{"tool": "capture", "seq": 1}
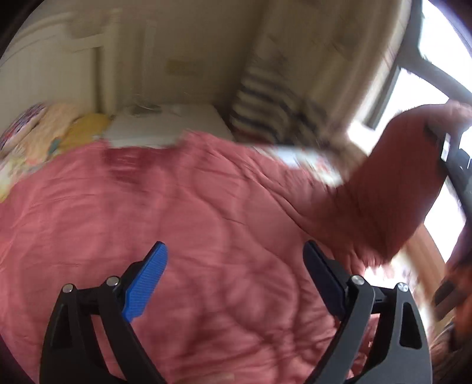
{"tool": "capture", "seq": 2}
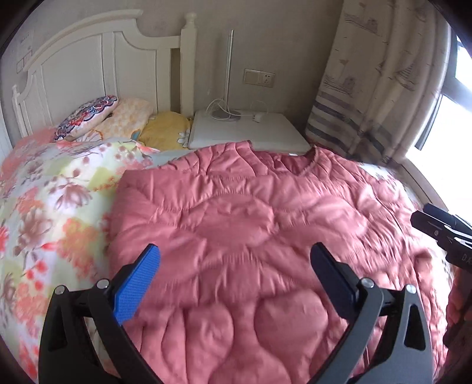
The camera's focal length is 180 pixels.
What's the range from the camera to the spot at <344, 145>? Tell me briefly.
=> About 693 mm.
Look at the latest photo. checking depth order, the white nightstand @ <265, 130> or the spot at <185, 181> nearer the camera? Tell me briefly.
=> Closer: the spot at <185, 181>
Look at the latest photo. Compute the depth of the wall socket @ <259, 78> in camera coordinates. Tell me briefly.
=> Somewhere near 828 mm.
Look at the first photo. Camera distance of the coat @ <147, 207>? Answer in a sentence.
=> That's 174 mm.
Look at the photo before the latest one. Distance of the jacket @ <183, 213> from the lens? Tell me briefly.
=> Depth: 178 mm.
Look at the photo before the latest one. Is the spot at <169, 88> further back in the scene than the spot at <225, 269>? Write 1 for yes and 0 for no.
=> 1
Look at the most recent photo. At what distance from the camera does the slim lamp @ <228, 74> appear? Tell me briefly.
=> Around 755 mm.
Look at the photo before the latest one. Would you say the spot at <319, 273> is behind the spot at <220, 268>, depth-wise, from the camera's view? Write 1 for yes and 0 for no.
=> 0
